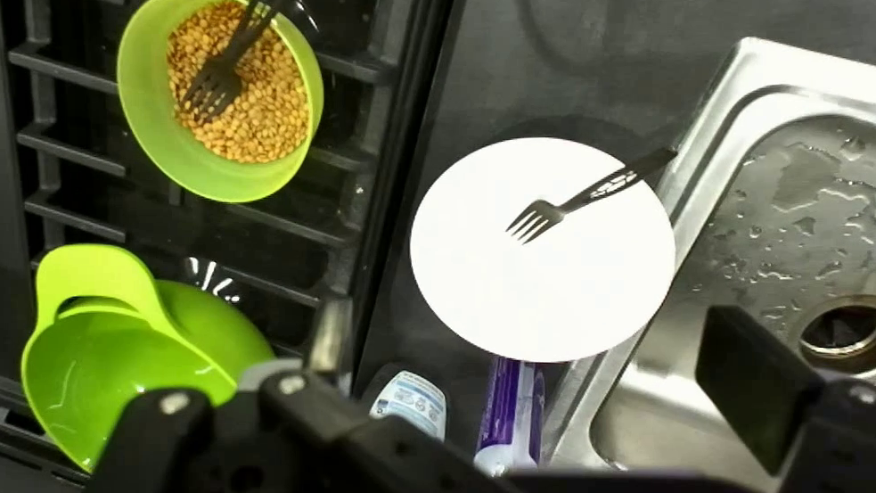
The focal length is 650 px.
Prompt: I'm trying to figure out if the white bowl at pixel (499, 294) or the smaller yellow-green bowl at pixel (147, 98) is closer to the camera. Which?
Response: Looks like the smaller yellow-green bowl.

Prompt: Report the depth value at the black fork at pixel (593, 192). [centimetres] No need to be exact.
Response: The black fork at pixel (593, 192) sits about 43 cm away.

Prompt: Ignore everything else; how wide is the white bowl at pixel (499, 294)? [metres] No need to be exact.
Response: 0.18 m wide.

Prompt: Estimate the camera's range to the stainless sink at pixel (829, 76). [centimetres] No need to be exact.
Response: About 42 cm from the camera.

